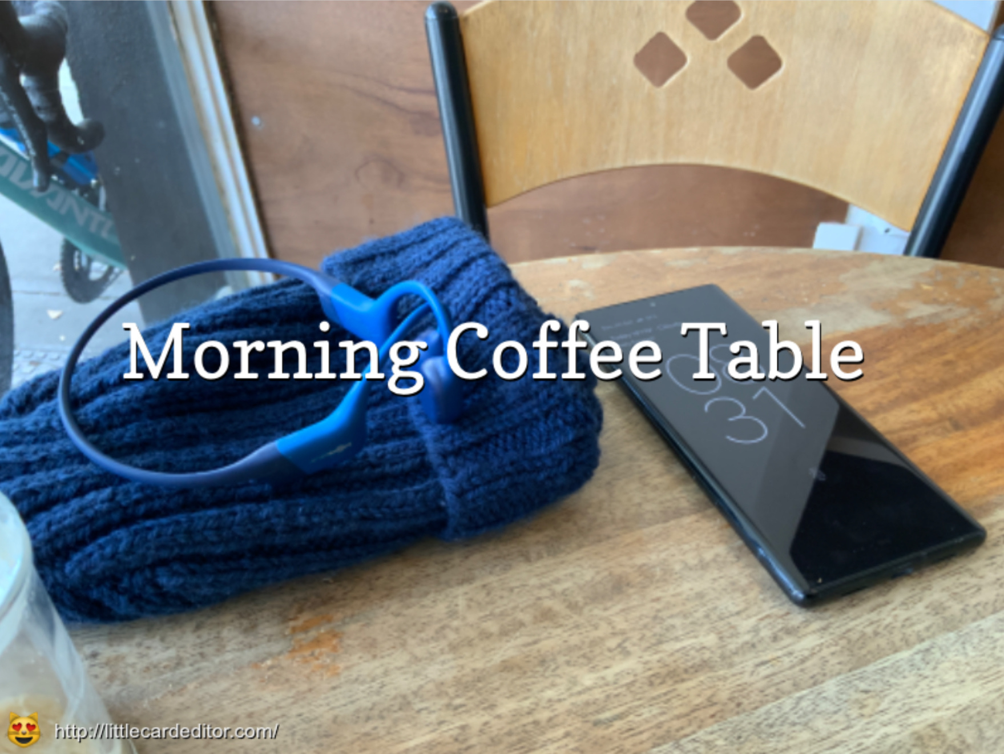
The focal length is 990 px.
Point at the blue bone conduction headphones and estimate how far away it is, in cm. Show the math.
Position in the image: (333, 425)
Endpoints: (68, 428), (445, 344)
Size in pixels = √((445 - 68)² + (428 - 344)²) = 386 px
Real size ≈ 12.5 cm
Distance = focal length · real size / size in pixels = 990 · 12.5 / 386 = 32.1 cm
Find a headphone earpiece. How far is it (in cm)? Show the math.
Position in the image: (439, 382)
Endpoints: (428, 331), (447, 423)
Size in pixels = √((447 - 428)² + (423 - 331)²) = 94 px
Real size ≈ 3.1 cm
Distance = focal length · real size / size in pixels = 990 · 3.1 / 94 = 32.6 cm
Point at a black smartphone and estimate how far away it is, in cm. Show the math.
Position in the image: (782, 454)
Endpoints: (608, 307), (918, 566)
Size in pixels = √((918 - 608)² + (566 - 307)²) = 404 px
Real size ≈ 13.9 cm
Distance = focal length · real size / size in pixels = 990 · 13.9 / 404 = 34.1 cm
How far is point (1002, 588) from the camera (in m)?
0.308
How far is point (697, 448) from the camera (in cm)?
35.1
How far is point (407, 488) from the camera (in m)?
0.320
